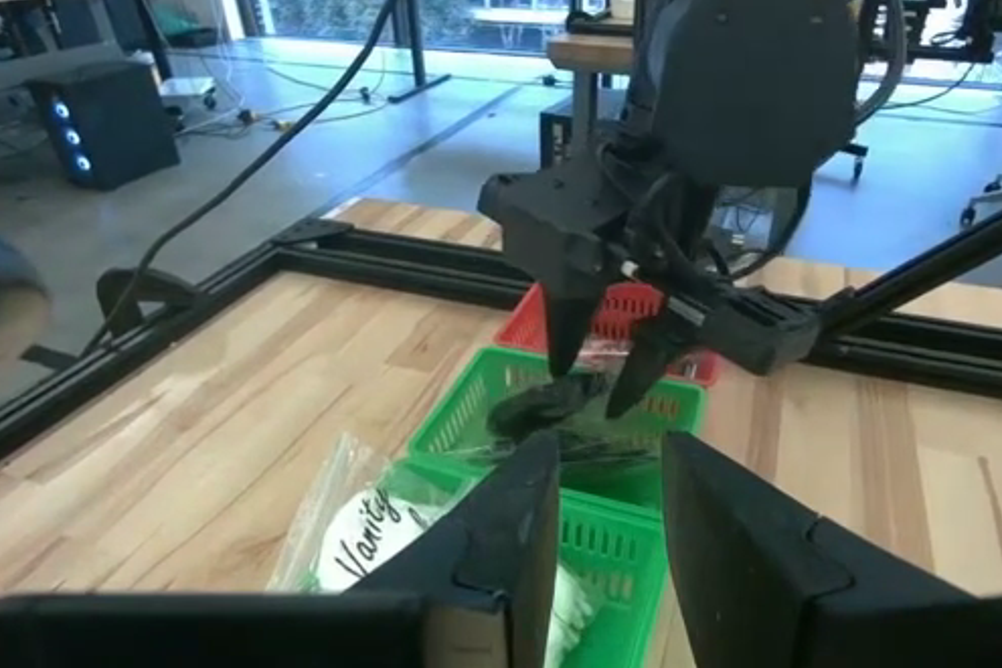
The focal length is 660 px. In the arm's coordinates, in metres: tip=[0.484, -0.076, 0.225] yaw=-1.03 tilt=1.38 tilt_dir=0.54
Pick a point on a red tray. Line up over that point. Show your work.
Red tray: at (632, 300)
Spot straight below the gripper: below the picture
Offset right in the picture ≈ 0.049 m
Offset up in the picture ≈ 0.387 m
Picture right, in the arm's axes = (cos(yaw), sin(yaw)) = (cos(-1.03), sin(-1.03)) = (0.515, -0.857)
Picture up, in the arm's axes = (-sin(yaw), cos(yaw)) = (0.857, 0.515)
Move = offset right · picture right + offset up · picture up = 0.049 · (0.515, -0.857) + 0.387 · (0.857, 0.515) = (0.357, 0.157) m
New position = tip + move = (0.484, -0.076) + (0.357, 0.157) = (0.841, 0.081) m
Distance to move = √(0.357² + 0.157²) = 0.390 m
Lined up to begin with (within 0.02 m)? 0.390 ≥ 0.02, so no
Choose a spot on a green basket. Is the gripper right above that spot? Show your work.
Green basket: at (503, 371)
Spot straight below the gripper: below the picture
Offset right in the picture ≈ -0.048 m
Offset up in the picture ≈ 0.290 m
Picture right, in the arm's axes = (cos(yaw), sin(yaw)) = (cos(-1.03), sin(-1.03)) = (0.515, -0.857)
Picture up, in the arm's axes = (-sin(yaw), cos(yaw)) = (0.857, 0.515)
Move = offset right · picture right + offset up · picture up = -0.048 · (0.515, -0.857) + 0.290 · (0.857, 0.515) = (0.224, 0.190) m
New position = tip + move = (0.484, -0.076) + (0.224, 0.190) = (0.708, 0.114) m
Distance to move = √(0.224² + 0.190²) = 0.294 m
Lined up (within 0.02 m)? 0.294 ≥ 0.02, so no
